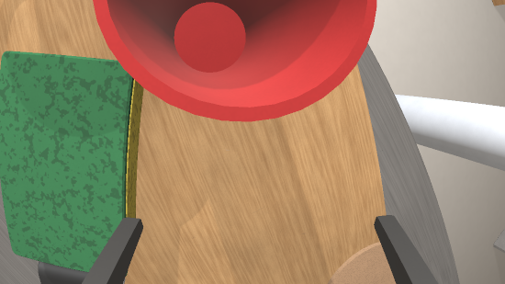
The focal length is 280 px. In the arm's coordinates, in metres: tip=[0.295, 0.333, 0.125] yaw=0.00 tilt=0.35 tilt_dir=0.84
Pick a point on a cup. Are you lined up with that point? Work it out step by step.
Cup: pixel (233, 20)
Spot straight below the gripper: (227, 165)
Error right in the image ≈ 0.004 m
Error up in the image ≈ 0.085 m
Image right, in the arm's axes = (cos(yaw), sin(yaw)) = (cos(0.00), sin(0.00)) = (1.000, 0.000)
Image up, in the arm's axes = (-sin(yaw), cos(yaw)) = (0.000, 1.000)
Move = error right · image right + error up · image up = 0.004 · (1.000, 0.000) + 0.085 · (0.000, 1.000) = (0.004, 0.085) m
Goal = tip + move = (0.295, 0.333) + (0.004, 0.085) = (0.299, 0.418) m
Distance to move = √(0.004² + 0.085²) = 0.085 m
Lined up (within 0.02 m)? 0.085 ≥ 0.02, so no
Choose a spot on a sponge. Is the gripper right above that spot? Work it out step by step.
Sponge: pixel (66, 153)
Spot straight below the gripper: (227, 165)
Error right in the image ≈ -0.081 m
Error up in the image ≈ 0.021 m
Image right, in the arm's axes = (cos(yaw), sin(yaw)) = (cos(0.00), sin(0.00)) = (1.000, 0.000)
Image up, in the arm's axes = (-sin(yaw), cos(yaw)) = (0.000, 1.000)
Move = error right · image right + error up · image up = -0.081 · (1.000, 0.000) + 0.021 · (0.000, 1.000) = (-0.081, 0.021) m
Goal = tip + move = (0.295, 0.333) + (-0.081, 0.021) = (0.214, 0.354) m
Distance to move = √((-0.081)² + 0.021²) = 0.084 m
Lined up (within 0.02 m)? 0.084 ≥ 0.02, so no
